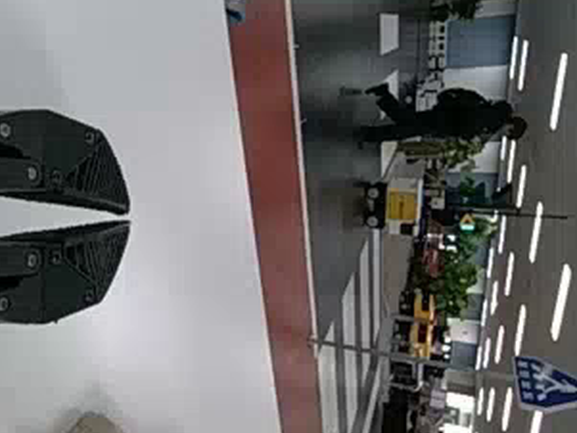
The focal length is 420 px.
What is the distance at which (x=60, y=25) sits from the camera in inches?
9.09

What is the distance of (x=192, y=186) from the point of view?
1.209 ft

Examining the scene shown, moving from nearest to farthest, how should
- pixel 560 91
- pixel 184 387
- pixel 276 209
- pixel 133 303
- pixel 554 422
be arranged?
pixel 133 303, pixel 184 387, pixel 276 209, pixel 554 422, pixel 560 91

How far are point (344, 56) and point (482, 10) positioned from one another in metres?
10.78

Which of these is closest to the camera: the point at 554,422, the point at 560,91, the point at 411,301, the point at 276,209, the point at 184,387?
the point at 184,387

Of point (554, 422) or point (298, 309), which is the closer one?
point (298, 309)

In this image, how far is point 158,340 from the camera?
0.34 meters

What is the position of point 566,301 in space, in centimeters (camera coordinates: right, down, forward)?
(388.1, 119.6, 595.9)

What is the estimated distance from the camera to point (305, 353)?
140.60 inches

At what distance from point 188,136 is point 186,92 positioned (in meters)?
0.04

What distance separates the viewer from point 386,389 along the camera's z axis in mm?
8090

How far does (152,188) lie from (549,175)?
8656mm

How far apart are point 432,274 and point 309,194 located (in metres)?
8.36

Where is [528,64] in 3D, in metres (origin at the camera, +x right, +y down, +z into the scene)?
(5.705, -3.646, 10.125)

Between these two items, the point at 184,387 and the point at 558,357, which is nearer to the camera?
the point at 184,387

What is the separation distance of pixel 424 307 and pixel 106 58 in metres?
9.87

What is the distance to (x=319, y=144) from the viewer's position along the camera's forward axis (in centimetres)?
349.9

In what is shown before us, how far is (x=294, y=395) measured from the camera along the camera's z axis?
11.044 feet

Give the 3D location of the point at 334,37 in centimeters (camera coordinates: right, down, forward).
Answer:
(40.8, -161.8, 375.7)

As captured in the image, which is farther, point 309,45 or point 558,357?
point 558,357

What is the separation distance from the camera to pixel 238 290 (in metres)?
0.47

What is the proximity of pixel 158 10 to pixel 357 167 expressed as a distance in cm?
471.9

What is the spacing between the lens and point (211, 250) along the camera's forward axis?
407mm
